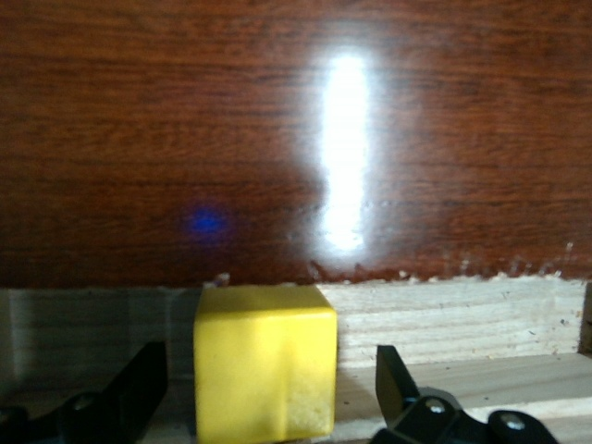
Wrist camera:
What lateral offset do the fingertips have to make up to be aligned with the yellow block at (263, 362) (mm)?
2 millimetres left.
